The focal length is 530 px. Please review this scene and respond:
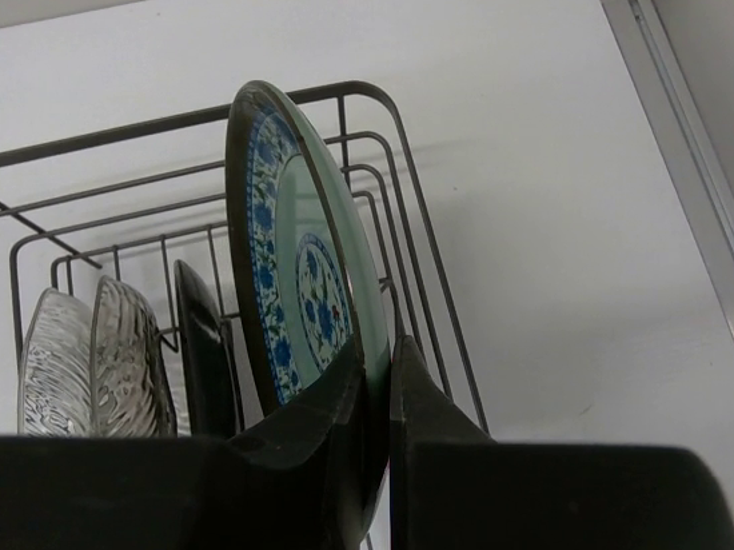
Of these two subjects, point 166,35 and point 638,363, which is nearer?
point 638,363

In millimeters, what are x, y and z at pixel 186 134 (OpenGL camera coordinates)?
(-129, 101, -385)

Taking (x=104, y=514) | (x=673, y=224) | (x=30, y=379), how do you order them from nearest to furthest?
(x=104, y=514) < (x=30, y=379) < (x=673, y=224)

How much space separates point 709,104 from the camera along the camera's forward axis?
39.5cm

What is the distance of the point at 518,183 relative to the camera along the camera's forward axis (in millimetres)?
363

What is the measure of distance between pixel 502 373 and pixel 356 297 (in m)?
0.24

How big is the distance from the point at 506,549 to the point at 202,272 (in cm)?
35.0

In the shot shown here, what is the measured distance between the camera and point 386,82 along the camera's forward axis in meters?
0.39

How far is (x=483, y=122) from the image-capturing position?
14.80 inches

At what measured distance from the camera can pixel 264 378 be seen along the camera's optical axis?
0.23 meters

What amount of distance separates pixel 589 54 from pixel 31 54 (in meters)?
0.42

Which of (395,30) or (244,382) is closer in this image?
(244,382)

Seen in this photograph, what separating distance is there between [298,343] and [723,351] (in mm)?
286

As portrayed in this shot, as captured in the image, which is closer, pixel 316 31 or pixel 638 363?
pixel 638 363

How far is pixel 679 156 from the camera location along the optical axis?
1.239 feet

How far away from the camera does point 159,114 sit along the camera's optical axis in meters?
0.39

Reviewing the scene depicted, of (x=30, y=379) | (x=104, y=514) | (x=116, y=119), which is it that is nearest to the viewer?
(x=104, y=514)

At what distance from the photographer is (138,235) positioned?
14.50 inches

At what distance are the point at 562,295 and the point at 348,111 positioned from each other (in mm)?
199

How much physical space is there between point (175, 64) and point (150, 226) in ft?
0.42

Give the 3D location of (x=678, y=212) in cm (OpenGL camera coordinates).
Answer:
(21.8, 4.4, -35.1)

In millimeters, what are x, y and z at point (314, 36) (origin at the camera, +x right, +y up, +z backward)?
(-39, 180, -400)

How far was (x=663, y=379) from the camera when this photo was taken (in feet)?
1.06
